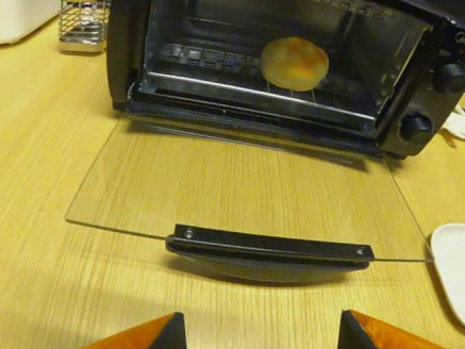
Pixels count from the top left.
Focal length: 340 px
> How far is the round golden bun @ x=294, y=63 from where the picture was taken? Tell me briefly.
Around 29.1 centimeters.
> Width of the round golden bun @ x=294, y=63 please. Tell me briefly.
Around 6.5 centimeters across.
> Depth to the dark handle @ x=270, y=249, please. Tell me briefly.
Estimated at 19.7 centimeters.
